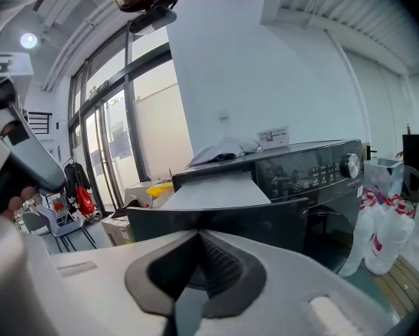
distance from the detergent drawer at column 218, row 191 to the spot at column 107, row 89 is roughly 102.8 in
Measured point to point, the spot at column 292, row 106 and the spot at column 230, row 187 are 47.6 in apart.
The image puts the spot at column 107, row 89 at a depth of 55.5 in.
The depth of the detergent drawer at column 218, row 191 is 8.1 in.
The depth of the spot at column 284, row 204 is 4.0 in.
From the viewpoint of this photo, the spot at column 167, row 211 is 4.6 in away.
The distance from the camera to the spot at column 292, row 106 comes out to 36.2 in.
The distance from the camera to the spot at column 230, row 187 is 8.2 in.
